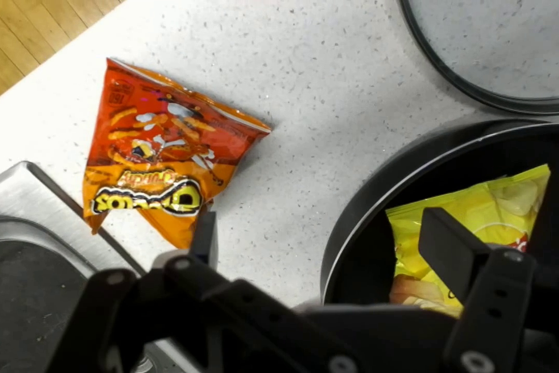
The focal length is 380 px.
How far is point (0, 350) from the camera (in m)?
0.534
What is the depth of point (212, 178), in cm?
23.9
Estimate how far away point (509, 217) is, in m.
0.270
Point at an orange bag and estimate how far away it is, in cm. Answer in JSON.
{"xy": [167, 160], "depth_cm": 23.3}
